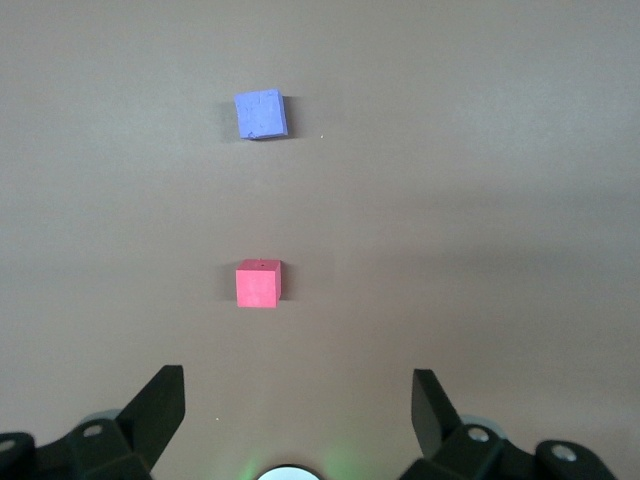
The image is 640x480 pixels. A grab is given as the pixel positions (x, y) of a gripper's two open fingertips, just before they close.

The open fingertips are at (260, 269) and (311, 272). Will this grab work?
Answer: No

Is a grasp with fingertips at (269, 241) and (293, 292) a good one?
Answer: No

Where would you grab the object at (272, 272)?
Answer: [[234, 282], [285, 283]]

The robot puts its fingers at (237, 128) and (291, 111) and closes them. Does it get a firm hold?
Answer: Yes

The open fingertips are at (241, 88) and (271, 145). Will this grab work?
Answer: Yes

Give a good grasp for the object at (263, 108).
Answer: [[235, 120], [293, 113]]

